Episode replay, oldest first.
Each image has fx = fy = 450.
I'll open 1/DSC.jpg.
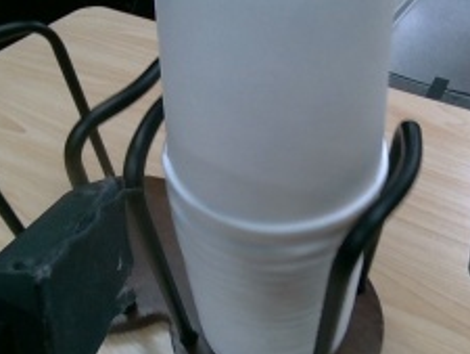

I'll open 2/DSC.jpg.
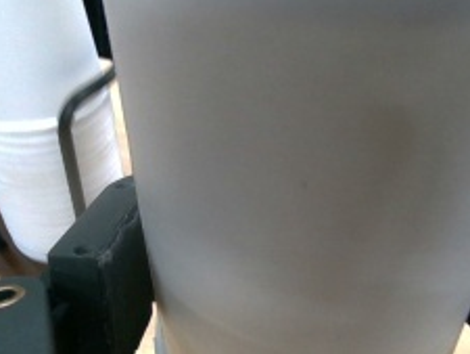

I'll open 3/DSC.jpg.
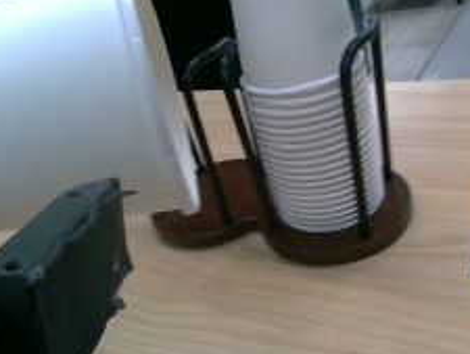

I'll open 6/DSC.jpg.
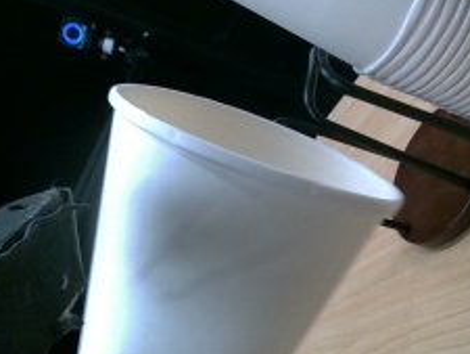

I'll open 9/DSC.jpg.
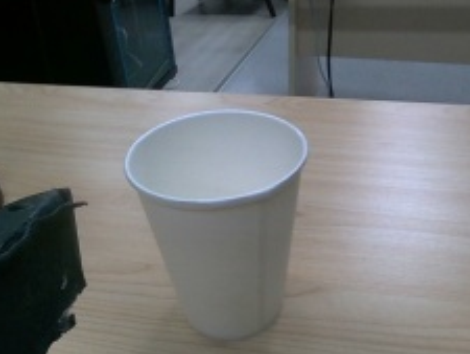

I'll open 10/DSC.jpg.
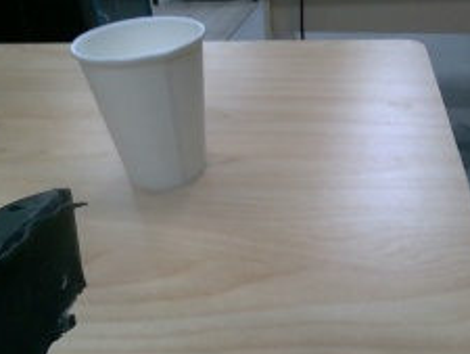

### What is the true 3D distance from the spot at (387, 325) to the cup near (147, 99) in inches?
6.5 inches

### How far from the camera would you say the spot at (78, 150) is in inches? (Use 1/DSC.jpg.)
6.4 inches

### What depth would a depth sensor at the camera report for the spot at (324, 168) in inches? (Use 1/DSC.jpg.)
4.7 inches

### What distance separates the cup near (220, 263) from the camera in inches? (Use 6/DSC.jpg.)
3.8 inches

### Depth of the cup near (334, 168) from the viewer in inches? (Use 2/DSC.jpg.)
1.8 inches

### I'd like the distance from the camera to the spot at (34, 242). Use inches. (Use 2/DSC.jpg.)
10.8 inches

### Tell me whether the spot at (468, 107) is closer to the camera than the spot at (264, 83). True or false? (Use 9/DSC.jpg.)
True

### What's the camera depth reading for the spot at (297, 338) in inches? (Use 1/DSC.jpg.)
6.8 inches

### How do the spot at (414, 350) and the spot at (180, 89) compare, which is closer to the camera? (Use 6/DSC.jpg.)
The spot at (414, 350)

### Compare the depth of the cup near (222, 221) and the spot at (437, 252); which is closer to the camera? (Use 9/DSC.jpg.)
The cup near (222, 221)

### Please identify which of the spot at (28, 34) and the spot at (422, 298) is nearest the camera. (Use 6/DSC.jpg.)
The spot at (422, 298)

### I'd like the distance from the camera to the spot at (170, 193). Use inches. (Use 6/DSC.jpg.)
3.7 inches

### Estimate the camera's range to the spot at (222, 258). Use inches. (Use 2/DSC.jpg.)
2.3 inches

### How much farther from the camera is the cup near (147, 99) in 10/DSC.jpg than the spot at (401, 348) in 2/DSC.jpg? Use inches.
7.3 inches

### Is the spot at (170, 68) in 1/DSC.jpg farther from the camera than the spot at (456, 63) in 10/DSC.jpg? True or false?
False

